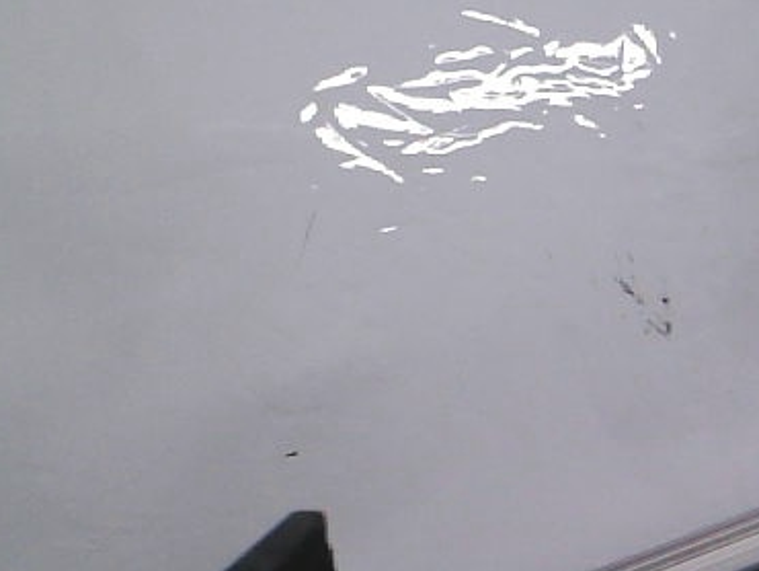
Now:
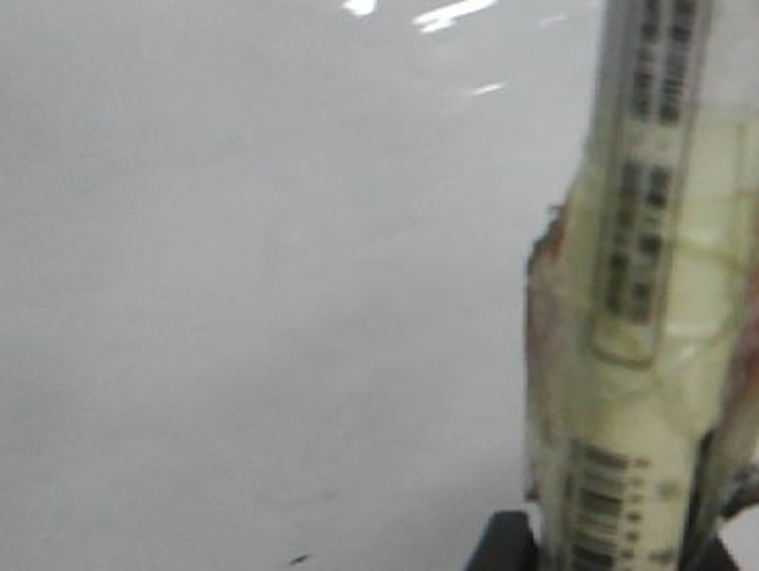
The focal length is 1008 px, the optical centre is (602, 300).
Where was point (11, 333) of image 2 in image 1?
[138, 261]
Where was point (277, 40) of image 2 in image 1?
[331, 88]
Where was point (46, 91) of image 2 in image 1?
[182, 108]
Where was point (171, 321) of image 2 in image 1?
[241, 264]
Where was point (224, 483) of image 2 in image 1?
[263, 380]
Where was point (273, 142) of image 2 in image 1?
[321, 152]
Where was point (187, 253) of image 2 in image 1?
[257, 220]
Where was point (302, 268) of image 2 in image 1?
[331, 236]
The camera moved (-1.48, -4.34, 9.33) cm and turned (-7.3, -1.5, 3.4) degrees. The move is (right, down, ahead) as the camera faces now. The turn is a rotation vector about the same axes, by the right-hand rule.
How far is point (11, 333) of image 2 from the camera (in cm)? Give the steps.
Same point in image 1: (138, 261)
Lens distortion: small
Corrected for the turn = (138, 261) rotated by (7.3, 1.5, -3.4) degrees = (159, 159)
Shift in y = 159 - 333 = -174 px
Pixels from centre = 159 - 300 = -141 px
Depth = (focal length × move down - pixels from centre × move ahead) / shift = (1008 × (-4.34) - (-141) × 9.33) / (-174) = (-4374.72 - (-1315.53)) / (-174) = -3059.19 / (-174) = 17.6 cm
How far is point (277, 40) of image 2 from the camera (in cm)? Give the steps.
Same point in image 1: (331, 88)
Lens distortion: small
Corrected for the turn = (331, 88) rotated by (7.3, 1.5, -3.4) degrees = (334, -32)
Shift in y = -32 - 40 = -72 px
Pixels from centre = -32 - 300 = -332 px
Depth = (focal length × move down - pixels from centre × move ahead) / shift = (1008 × (-4.34) - (-332) × 9.33) / (-72) = (-4374.72 - (-3097.56)) / (-72) = -1277.16 / (-72) = 17.7 cm
